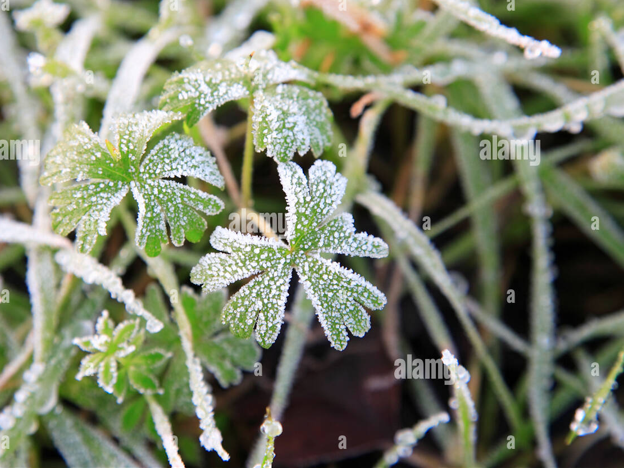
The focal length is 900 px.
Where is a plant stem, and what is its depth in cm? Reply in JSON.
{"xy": [247, 158], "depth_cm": 16.4}
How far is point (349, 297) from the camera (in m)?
0.15
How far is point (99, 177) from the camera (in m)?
0.15
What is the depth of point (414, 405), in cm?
19.0
